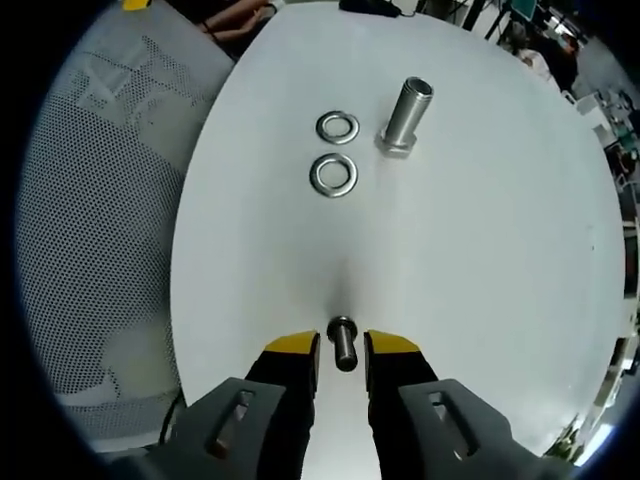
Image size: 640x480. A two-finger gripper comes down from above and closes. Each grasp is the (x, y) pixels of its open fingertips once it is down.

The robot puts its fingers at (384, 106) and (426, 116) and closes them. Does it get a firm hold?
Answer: Yes

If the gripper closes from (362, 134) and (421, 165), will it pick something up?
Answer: No

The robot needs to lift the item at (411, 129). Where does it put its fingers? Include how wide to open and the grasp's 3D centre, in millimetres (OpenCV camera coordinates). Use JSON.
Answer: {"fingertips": [[378, 105], [432, 131]], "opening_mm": 41, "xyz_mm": [52, -84, 122]}

